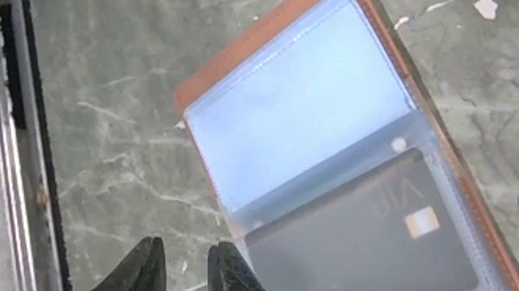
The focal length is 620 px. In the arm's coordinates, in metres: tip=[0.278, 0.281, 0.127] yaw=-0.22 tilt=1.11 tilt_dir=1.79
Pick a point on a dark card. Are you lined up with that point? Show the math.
Dark card: at (371, 252)
Where the gripper would land if it went straight down: (383, 237)
Offset right in the image: about -0.005 m
Offset up in the image: about -0.006 m
Image right, in the arm's axes = (cos(yaw), sin(yaw)) = (cos(-0.22), sin(-0.22)) = (0.976, -0.218)
Image up, in the arm's axes = (-sin(yaw), cos(yaw)) = (0.218, 0.976)
Move = offset right * image right + offset up * image up = -0.005 * (0.976, -0.218) + (-0.006) * (0.218, 0.976) = (-0.006, -0.005) m
Goal = tip + move = (0.278, 0.281) + (-0.006, -0.005) = (0.272, 0.276) m
Distance to move = sqrt((-0.006)^2 + (-0.005)^2) = 0.008 m
Lined up (within 0.02 m)? 0.008 < 0.02, so yes
